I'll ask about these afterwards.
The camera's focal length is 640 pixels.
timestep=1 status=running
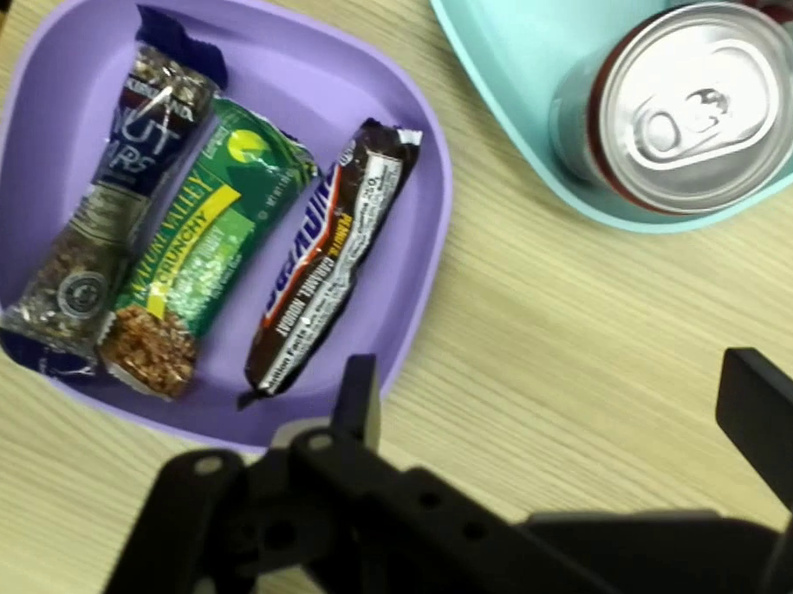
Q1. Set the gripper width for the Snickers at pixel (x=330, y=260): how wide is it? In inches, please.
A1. 1.1

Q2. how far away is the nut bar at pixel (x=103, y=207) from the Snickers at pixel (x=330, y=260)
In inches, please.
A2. 3.7

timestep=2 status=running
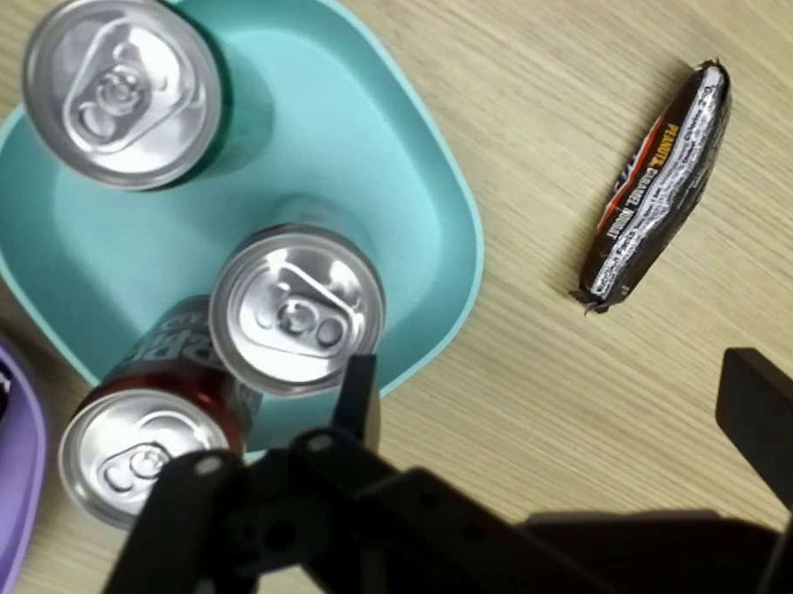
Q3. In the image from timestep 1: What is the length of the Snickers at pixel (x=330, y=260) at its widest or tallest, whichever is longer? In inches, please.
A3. 5.0

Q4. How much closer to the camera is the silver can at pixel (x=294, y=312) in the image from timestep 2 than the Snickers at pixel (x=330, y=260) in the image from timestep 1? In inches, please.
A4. 2.5

